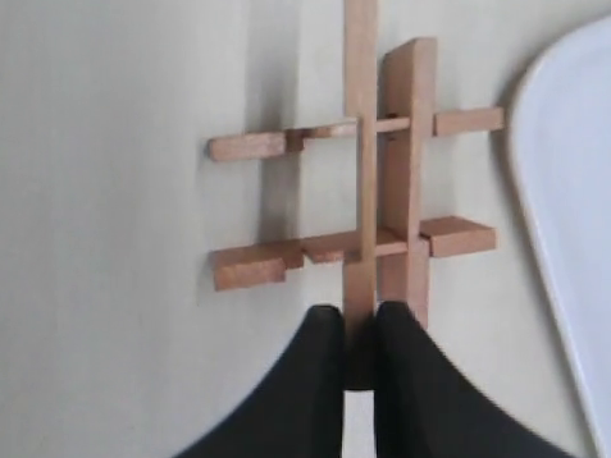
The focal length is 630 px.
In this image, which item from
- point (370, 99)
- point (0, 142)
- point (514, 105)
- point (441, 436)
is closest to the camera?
point (441, 436)

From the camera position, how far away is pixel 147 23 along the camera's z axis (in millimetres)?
167

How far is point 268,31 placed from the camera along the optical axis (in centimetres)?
17.3

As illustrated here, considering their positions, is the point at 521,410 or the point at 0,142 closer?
the point at 0,142

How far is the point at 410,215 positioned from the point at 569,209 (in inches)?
2.55

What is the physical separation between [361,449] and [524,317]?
2.59 inches

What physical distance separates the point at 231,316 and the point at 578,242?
112 mm

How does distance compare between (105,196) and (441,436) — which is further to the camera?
(105,196)

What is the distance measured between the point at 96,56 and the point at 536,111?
127 millimetres

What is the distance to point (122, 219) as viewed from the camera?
6.80 inches

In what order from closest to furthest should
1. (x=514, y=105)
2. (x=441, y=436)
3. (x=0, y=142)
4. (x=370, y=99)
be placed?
(x=441, y=436), (x=370, y=99), (x=0, y=142), (x=514, y=105)

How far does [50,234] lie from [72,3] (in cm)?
6.0

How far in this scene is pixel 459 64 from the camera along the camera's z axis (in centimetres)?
18.5

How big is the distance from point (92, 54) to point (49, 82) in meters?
0.013

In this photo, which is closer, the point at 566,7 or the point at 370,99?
the point at 370,99

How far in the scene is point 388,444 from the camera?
0.094 metres

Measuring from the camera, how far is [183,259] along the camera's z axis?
0.583 ft

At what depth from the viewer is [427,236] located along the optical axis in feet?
0.560

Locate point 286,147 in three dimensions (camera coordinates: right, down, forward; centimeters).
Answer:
(-0.5, -2.2, 17.2)

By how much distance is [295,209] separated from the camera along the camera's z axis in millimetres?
182

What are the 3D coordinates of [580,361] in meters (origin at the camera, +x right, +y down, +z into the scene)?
(0.088, 0.042, 0.200)

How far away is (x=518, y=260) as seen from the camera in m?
0.198

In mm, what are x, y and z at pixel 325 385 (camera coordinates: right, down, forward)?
(3, 21, 87)
